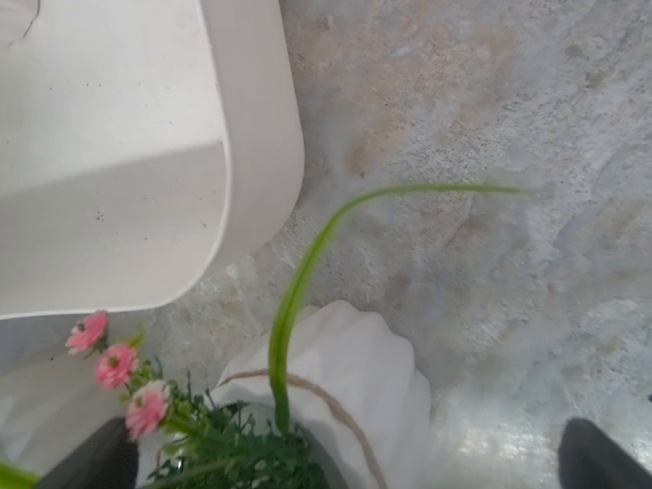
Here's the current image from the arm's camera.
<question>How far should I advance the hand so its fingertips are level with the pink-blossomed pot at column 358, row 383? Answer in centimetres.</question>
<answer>5.3</answer>
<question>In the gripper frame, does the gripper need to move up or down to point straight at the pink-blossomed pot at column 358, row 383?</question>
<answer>down</answer>
